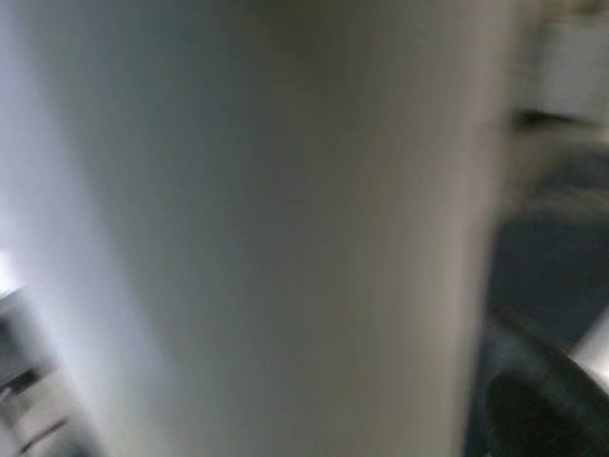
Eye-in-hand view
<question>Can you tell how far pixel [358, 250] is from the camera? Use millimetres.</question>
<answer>55 millimetres</answer>
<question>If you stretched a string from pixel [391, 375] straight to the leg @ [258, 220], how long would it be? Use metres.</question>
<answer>0.033 metres</answer>
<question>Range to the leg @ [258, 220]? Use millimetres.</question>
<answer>52 millimetres</answer>
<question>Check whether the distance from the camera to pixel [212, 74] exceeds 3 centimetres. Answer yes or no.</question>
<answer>yes</answer>
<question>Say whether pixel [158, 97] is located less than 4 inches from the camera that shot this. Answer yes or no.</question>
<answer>yes</answer>
